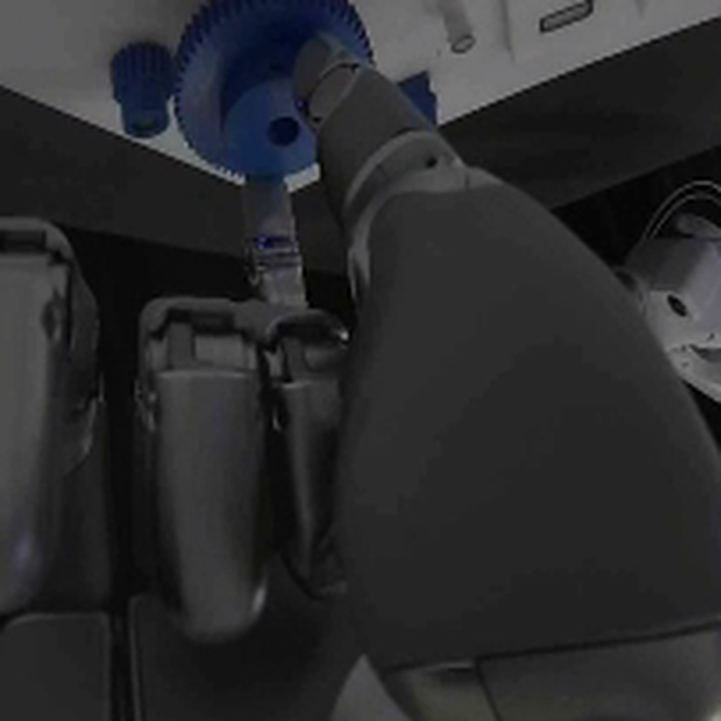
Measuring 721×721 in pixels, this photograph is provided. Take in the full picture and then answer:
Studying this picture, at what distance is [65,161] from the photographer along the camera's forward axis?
0.622 feet

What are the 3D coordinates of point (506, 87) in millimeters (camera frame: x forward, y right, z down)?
(235, 81, -119)

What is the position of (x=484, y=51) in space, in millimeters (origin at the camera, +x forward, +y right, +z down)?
(194, 58, -112)

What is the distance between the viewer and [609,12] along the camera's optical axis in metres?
0.170

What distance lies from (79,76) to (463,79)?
0.175m

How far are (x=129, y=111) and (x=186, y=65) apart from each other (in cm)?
2.8

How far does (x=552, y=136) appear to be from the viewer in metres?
0.342

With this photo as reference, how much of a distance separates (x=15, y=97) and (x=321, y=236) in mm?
305

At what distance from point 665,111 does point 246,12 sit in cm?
39.5

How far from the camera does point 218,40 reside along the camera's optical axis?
4.63 inches

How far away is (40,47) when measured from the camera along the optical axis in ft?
0.375

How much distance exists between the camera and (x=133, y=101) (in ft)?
0.439

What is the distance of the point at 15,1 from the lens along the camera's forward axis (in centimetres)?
9.5

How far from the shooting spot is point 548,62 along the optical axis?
21.9 centimetres

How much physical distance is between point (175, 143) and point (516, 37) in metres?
0.159

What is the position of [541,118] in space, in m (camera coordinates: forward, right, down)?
(0.298, 0.127, -0.132)

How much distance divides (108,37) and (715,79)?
0.427m

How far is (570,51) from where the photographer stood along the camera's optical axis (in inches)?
8.08
